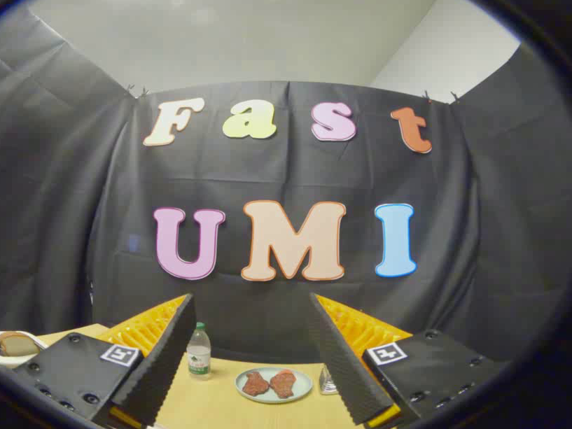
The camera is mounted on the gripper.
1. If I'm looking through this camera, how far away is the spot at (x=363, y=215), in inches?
That's 31 in.
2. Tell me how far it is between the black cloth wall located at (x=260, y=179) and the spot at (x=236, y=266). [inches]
Roughly 14 in in a straight line.
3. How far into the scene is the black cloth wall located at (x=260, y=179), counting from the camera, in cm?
81 cm, roughly.
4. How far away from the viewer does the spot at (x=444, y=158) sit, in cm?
About 78 cm from the camera.
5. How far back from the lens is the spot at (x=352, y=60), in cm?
Maybe 141 cm.
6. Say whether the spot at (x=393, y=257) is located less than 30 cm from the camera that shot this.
No.
